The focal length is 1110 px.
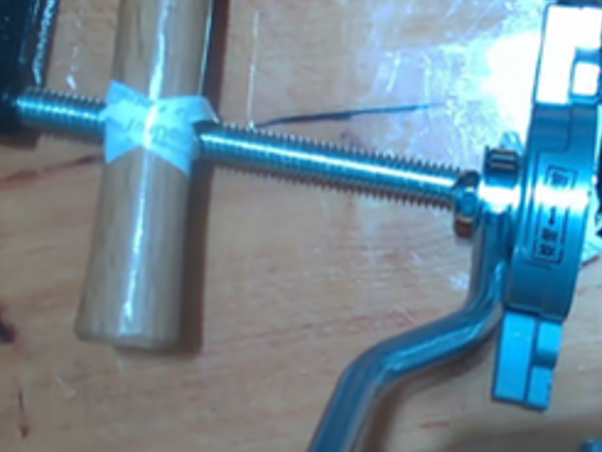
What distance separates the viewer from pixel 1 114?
17.46 inches

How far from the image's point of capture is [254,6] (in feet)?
1.489

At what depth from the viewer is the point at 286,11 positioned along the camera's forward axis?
452 mm

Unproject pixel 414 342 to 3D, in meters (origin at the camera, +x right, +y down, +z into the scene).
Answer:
(0.033, 0.034, 0.321)

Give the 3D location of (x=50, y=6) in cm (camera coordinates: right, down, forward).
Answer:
(-10.0, -8.9, 46.4)

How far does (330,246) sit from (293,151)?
44 millimetres

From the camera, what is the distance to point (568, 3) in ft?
1.319

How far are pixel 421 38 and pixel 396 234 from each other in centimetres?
8.0

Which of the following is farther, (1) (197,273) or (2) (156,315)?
(1) (197,273)

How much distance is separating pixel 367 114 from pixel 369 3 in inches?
1.76

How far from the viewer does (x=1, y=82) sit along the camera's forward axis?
1.452 feet

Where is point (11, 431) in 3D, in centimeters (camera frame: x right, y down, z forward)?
(-11.6, 8.3, 46.9)

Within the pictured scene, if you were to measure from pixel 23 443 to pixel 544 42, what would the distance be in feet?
0.861

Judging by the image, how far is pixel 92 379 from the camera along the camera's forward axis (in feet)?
1.520

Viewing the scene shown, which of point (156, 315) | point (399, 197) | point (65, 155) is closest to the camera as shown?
point (156, 315)

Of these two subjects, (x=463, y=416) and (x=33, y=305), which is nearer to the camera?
(x=463, y=416)

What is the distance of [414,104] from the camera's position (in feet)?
1.450

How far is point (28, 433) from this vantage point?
1.535 ft

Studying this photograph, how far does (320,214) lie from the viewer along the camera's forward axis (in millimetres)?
447

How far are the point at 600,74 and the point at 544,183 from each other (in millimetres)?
76

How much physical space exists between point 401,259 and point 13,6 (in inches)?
7.15

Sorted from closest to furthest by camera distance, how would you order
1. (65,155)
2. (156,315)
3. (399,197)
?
(156,315)
(399,197)
(65,155)
